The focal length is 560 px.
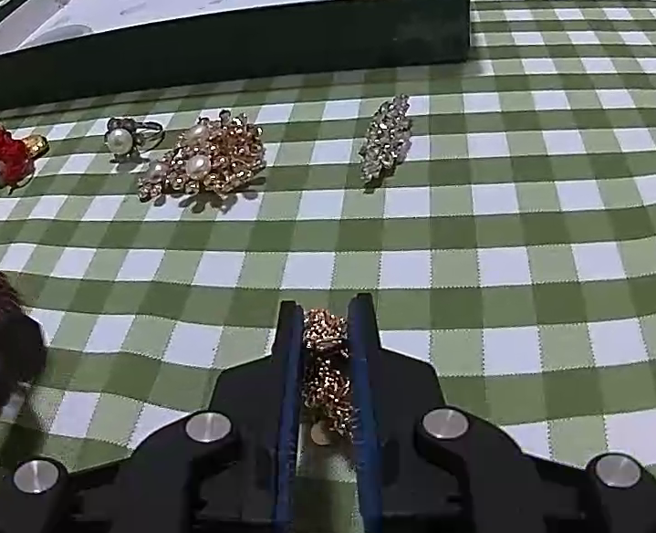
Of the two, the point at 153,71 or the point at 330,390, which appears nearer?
the point at 330,390

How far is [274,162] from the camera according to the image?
0.660 feet

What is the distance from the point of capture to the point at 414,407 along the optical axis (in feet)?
0.284

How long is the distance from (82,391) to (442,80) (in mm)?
181

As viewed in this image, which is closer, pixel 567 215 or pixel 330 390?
pixel 330 390

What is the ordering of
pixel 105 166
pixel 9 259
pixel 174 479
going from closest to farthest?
pixel 174 479, pixel 9 259, pixel 105 166

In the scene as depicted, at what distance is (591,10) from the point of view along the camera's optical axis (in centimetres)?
25.0

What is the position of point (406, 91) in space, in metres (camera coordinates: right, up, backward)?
(0.032, 0.071, -0.219)

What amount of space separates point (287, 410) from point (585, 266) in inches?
3.95

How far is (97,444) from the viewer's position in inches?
5.20

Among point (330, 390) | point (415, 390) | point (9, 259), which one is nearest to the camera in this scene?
point (415, 390)

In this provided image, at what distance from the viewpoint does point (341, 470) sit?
120mm

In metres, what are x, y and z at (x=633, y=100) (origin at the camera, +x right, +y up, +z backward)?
(0.124, 0.062, -0.194)

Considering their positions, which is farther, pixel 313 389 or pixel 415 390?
pixel 313 389

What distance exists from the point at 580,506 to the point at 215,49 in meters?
0.232

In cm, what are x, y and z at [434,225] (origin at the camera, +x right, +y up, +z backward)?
(3.2, 1.2, -16.7)

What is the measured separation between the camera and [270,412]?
8.7 cm

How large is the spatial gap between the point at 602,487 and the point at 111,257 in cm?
16.2

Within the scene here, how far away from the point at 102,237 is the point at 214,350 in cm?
7.1

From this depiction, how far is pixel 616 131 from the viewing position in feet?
0.597

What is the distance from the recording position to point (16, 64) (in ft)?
0.824

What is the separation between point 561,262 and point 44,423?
5.95 inches

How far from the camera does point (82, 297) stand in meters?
0.170
